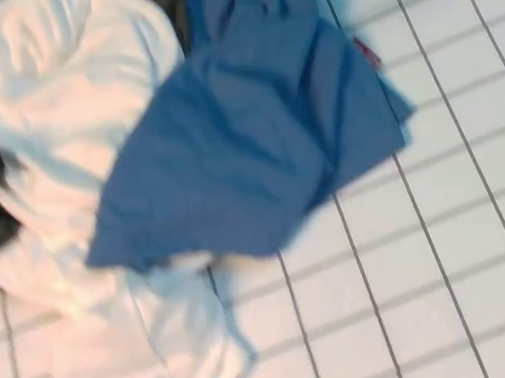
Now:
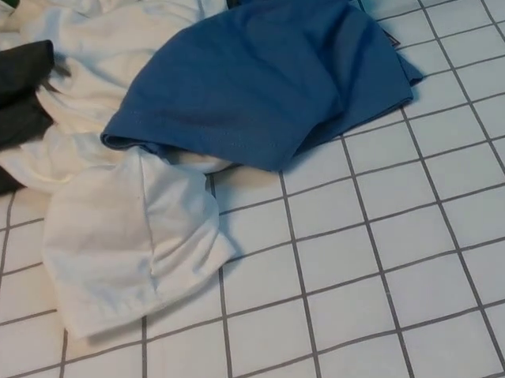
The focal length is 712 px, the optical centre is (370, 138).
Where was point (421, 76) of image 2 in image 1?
[410, 109]
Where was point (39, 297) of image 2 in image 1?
out of view
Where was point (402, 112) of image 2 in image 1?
[396, 161]
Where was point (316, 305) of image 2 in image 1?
out of view
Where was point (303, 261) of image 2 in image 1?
[318, 361]
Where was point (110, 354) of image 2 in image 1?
out of view
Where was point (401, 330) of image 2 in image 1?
out of view
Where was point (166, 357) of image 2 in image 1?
out of view
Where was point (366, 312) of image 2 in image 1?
out of view
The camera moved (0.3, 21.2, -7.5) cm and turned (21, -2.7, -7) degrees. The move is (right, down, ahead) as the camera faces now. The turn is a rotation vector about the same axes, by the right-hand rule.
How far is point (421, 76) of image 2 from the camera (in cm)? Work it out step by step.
In image 1: (410, 109)
Lens distortion: small
Without the rotation = (410, 109) rotated by (-21, 2.7, 7) degrees = (434, 386)
Parallax in y = 386 - 76 = 310 px
Pixels from centre = 386 - 138 = 248 px
Depth = (focal length × move down - pixels from centre × move ahead) / parallax = (712 × 21.2 - 248 × (-7.5)) / 310 = (15094.4 - (-1860)) / 310 = 16954.4 / 310 = 54.7 cm
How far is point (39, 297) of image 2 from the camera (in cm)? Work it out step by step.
In image 1: out of view, so can't triangulate
Depth by eye ≈ 45.6 cm
